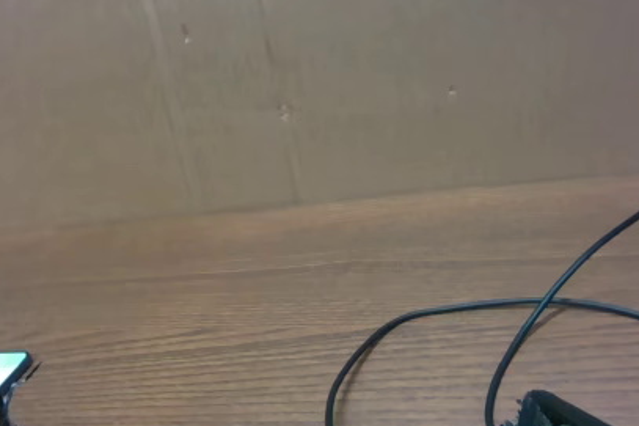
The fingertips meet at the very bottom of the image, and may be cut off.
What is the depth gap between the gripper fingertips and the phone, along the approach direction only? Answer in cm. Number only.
27.9

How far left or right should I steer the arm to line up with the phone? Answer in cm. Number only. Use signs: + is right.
-23.8

